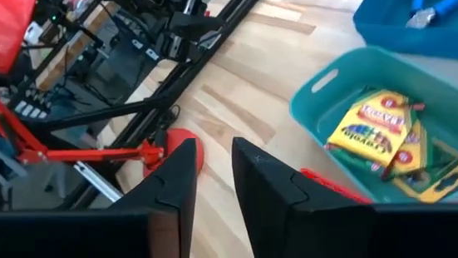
viewer distance to the teal plastic tray at column 366, row 66 (inches)	15
side shift to align with the teal plastic tray at column 366, row 66 (inches)	right: 9
